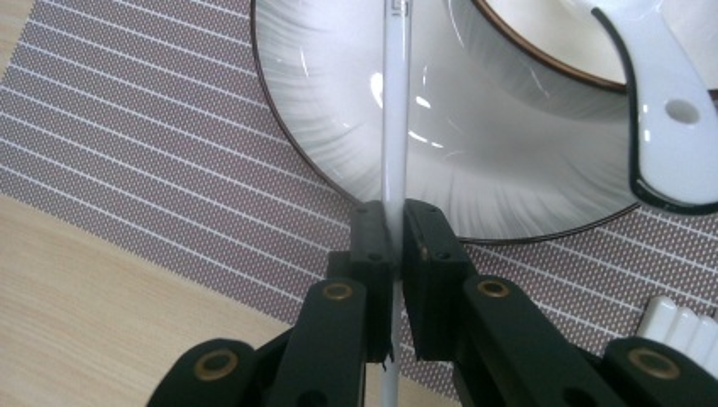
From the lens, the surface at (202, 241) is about 174 mm away.
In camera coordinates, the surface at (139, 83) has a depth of 185 mm.
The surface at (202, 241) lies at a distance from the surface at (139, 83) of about 87 mm.
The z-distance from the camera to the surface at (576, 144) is 146 mm.
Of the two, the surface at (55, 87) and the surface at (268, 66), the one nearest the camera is the surface at (268, 66).
